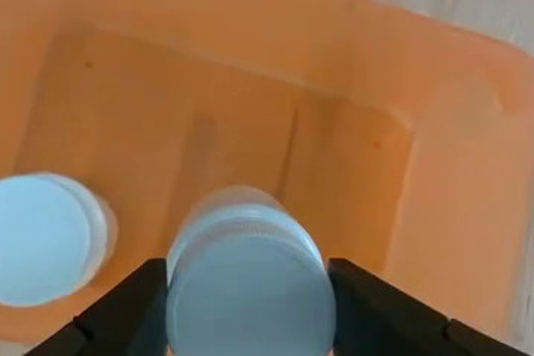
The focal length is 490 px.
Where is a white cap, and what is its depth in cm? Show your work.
Location: (24, 228)
Edges: (23, 176), (23, 306)
Span in pixels = 306 - 176 = 130 px
True span: about 3.5 cm
Distance = focal length * true span / span in pixels = 490 * 3.5 / 130 = 13.2 cm
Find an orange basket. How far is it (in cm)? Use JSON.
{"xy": [165, 72], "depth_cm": 20.9}
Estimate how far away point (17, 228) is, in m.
0.13
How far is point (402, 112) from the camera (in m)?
0.22
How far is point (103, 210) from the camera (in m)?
0.17
